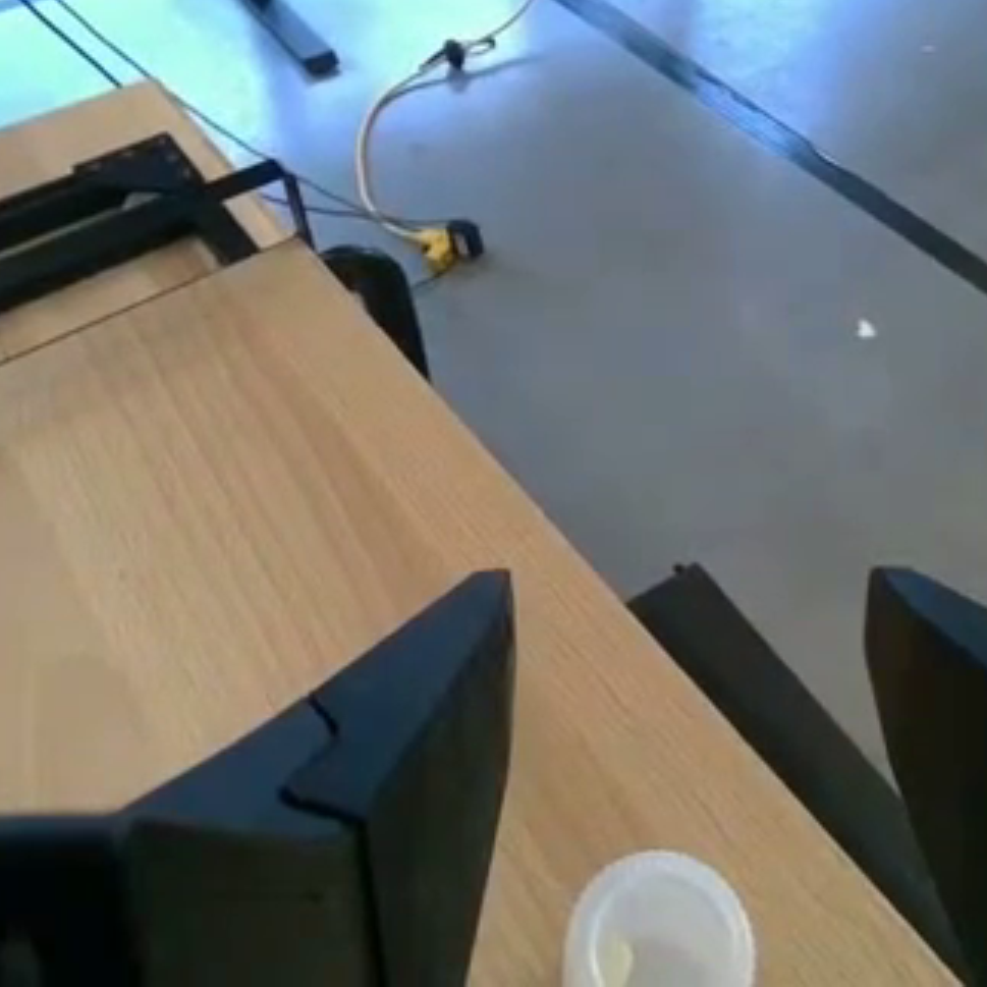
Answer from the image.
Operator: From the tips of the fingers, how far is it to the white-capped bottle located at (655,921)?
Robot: Around 3.4 inches
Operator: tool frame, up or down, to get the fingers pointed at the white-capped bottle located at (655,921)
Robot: Down
